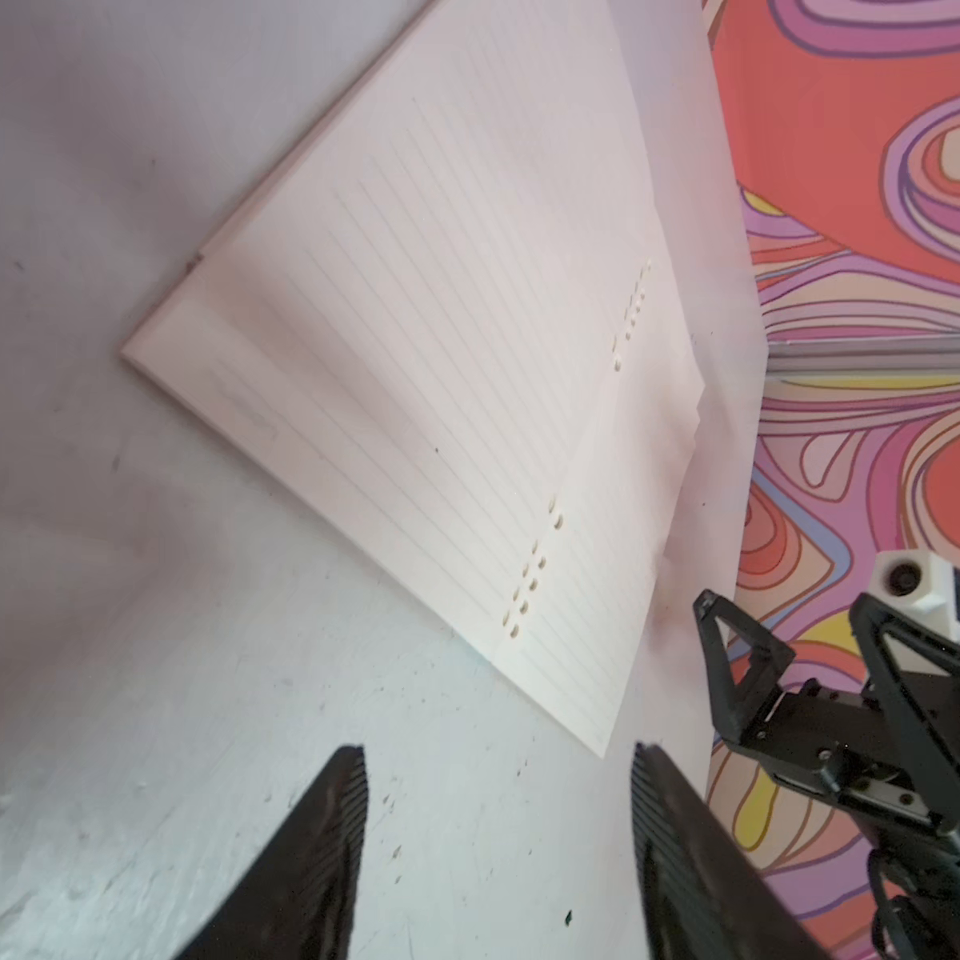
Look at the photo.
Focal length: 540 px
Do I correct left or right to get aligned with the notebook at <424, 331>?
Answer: Confirmed: left.
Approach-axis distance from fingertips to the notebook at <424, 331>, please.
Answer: It's 3.9 inches.
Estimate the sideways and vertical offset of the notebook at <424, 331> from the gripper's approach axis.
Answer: Shift 0.8 inches left and 2.0 inches up.
